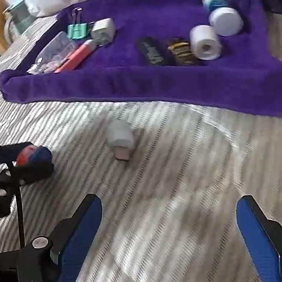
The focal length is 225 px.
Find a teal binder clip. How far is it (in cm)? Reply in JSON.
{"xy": [77, 29], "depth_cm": 31.4}
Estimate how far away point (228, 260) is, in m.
0.14
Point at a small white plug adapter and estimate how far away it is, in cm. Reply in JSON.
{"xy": [121, 139], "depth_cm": 18.4}
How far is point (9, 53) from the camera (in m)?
0.40
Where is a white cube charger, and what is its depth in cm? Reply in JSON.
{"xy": [103, 30], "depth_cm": 27.5}
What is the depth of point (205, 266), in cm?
13.8
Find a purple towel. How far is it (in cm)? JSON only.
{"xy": [150, 80], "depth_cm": 20.3}
